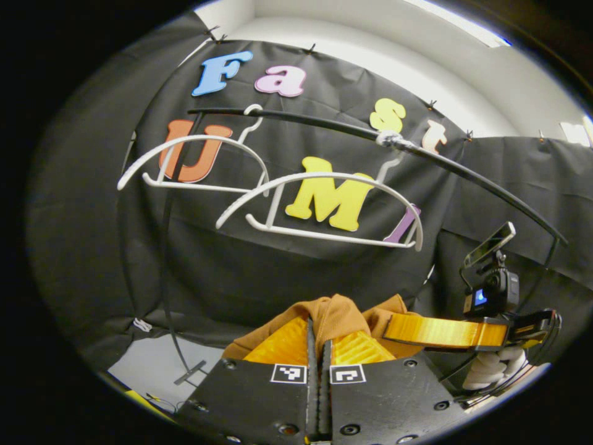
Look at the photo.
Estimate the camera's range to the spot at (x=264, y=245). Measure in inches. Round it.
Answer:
Its depth is about 30 inches.
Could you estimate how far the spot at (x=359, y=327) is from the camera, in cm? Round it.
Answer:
Depth: 11 centimetres.
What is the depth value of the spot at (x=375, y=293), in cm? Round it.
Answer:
About 88 centimetres from the camera.
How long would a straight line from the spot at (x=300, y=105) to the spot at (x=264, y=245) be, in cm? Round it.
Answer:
Looks like 64 centimetres.
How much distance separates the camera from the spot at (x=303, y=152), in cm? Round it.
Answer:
Somewhere near 72 centimetres.
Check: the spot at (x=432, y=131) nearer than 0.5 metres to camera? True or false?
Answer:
False.
